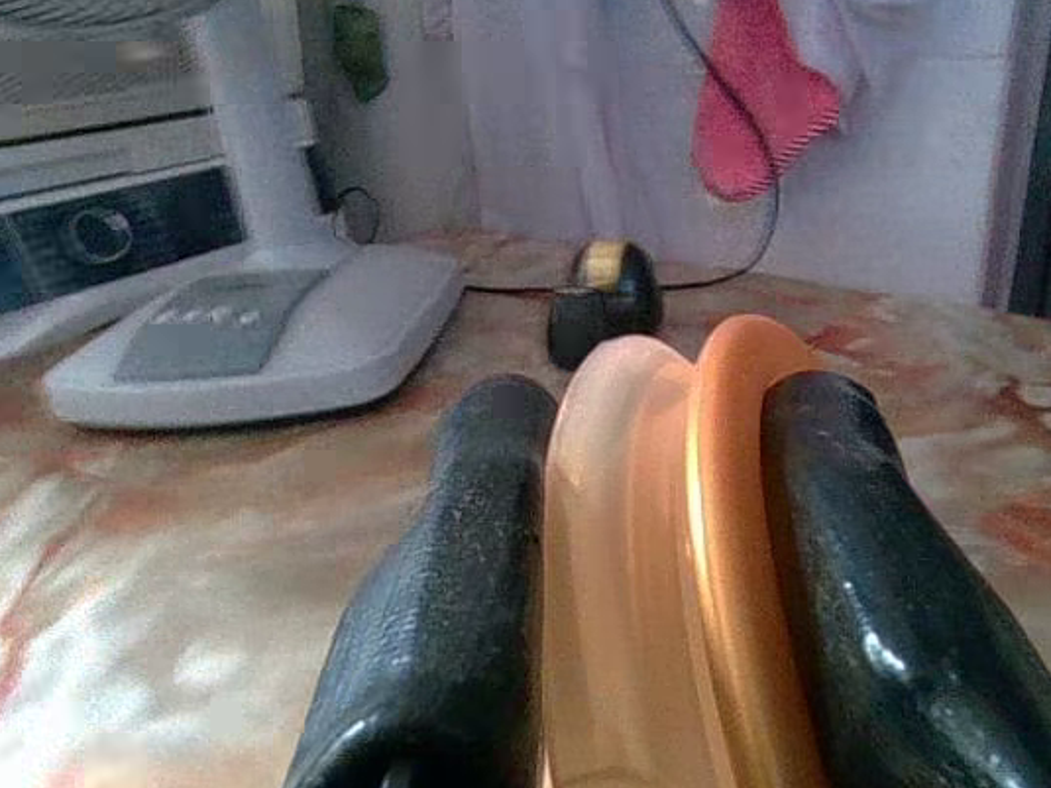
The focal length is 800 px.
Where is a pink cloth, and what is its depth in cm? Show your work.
Location: (763, 81)
Edge pixels: (758, 194), (779, 5)
Apparent size = √((779 - 758)² + (194 - 5)²) = 190 px
Real size ≈ 14.0 cm
Distance = focal length × real size / apparent size = 800 × 14.0 / 190 = 58.9 cm
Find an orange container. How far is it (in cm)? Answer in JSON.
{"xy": [696, 566], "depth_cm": 7.4}
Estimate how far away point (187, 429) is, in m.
0.480
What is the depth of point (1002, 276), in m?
0.644
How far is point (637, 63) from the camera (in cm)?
71.4
